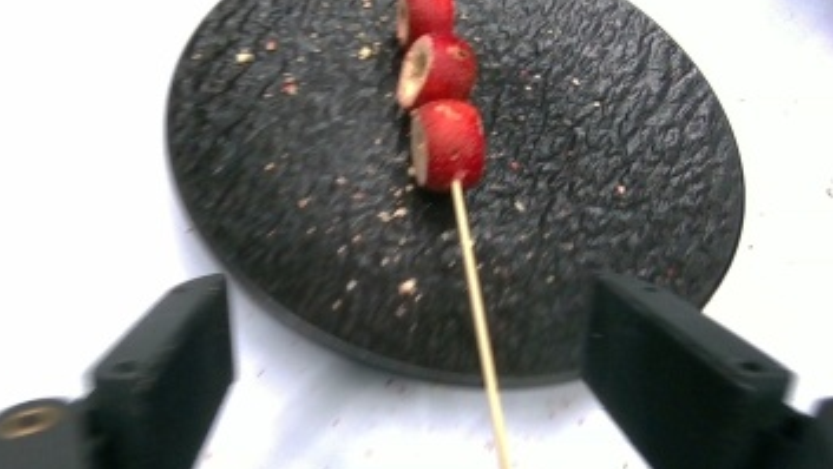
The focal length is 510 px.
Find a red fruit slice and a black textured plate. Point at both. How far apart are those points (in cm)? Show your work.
Red fruit slice: at (440, 62), depth ≈ 18.4 cm
Black textured plate: at (610, 192), depth ≈ 18.9 cm
Gap across the image ≈ 7.9 cm
Depth gap = 18.9 − 18.4 = 0.5 cm
Total distance = √(gap across the image² + depth gap²) = √(7.9² + 0.5²) = 7.9 cm
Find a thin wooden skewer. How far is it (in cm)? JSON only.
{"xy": [487, 364], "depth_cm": 14.2}
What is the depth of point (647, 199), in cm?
18.5
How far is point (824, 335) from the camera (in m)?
0.182
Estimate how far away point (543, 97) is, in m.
0.211
